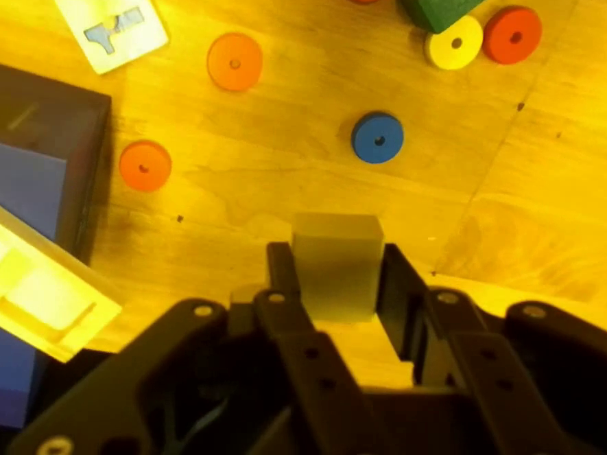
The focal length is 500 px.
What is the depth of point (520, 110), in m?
0.370
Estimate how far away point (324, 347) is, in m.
0.099
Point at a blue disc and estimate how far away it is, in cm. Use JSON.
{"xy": [376, 134], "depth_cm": 36.4}
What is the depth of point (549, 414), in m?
0.079
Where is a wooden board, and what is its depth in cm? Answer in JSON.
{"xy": [523, 198], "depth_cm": 40.5}
